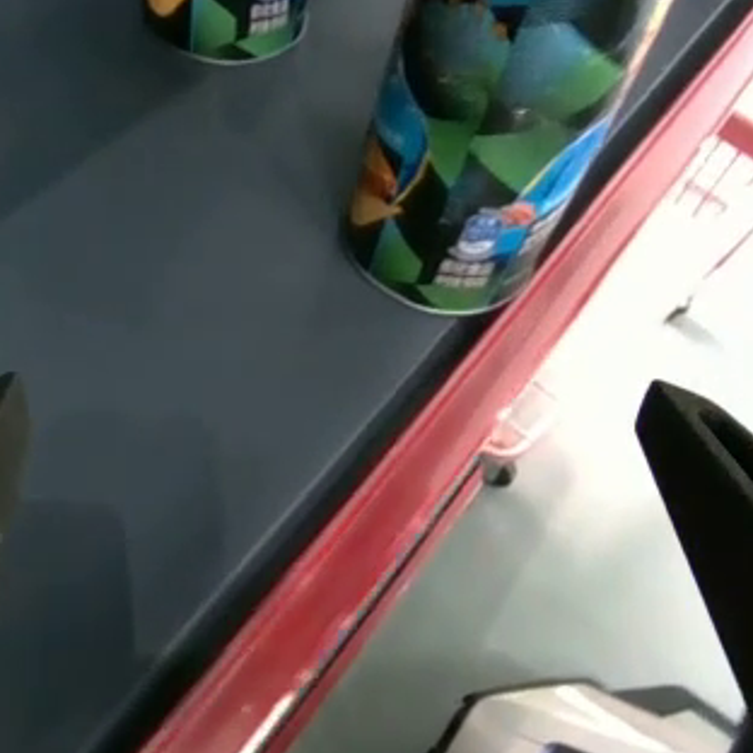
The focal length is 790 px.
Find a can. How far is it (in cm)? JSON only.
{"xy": [512, 63], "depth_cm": 18.0}
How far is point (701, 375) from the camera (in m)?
1.45
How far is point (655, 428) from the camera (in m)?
0.12
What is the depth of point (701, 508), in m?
0.11
